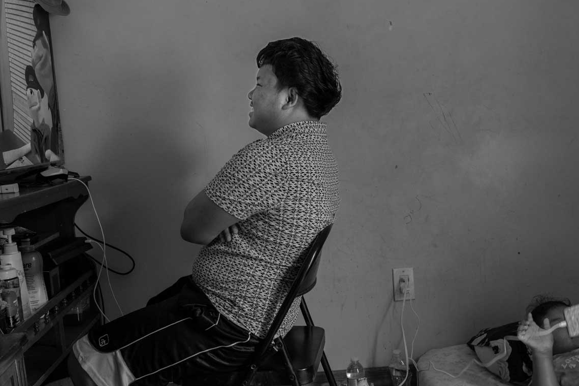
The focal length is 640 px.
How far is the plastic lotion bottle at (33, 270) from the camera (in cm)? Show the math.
Edge pixels: (28, 237), (41, 307)
Actual span ≈ 19.9 cm
Span in pixels = √((41 - 28)² + (307 - 237)²) = 71 px
Depth = focal length · actual span / span in pixels = 640 · 19.9 / 71 = 179.4 cm
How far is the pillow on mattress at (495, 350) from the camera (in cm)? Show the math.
Edge pixels: (503, 324), (524, 385)
Actual span ≈ 22.1 cm
Span in pixels = √((524 - 503)² + (385 - 324)²) = 65 px
Depth = focal length · actual span / span in pixels = 640 · 22.1 / 65 = 217.6 cm
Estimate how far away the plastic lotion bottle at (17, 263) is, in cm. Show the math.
Edge pixels: (8, 236), (24, 319)
Actual span ≈ 21.6 cm
Span in pixels = √((24 - 8)² + (319 - 236)²) = 85 px
Depth = focal length · actual span / span in pixels = 640 · 21.6 / 85 = 162.6 cm
